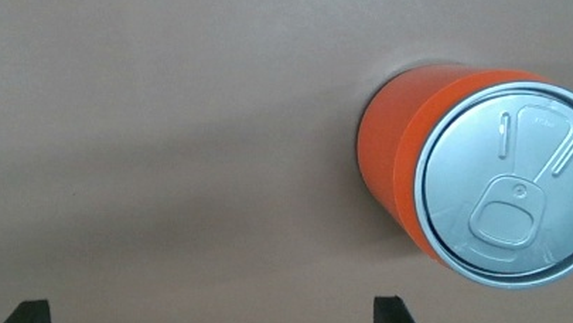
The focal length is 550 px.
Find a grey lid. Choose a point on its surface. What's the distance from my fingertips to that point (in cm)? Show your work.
Where the fingertips would meet: at (213, 306), depth ≈ 16.4 cm
Grey lid: at (521, 167), depth ≈ 42.5 cm
Ahead = object depth - fingertip depth = 42.5 - 16.4 = 26.1 cm
Right of the fingertips ≈ 22.3 cm
Down from the fingertips ≈ -1.2 cm
Straight-line distance = sqrt(ahead^2 + right^2 + down^2) = sqrt(26.1^2 + 22.3^2 + (-1.2)^2) = 34.4 cm
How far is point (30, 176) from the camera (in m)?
0.638
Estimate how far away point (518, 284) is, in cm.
43.8
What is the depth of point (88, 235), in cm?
64.4
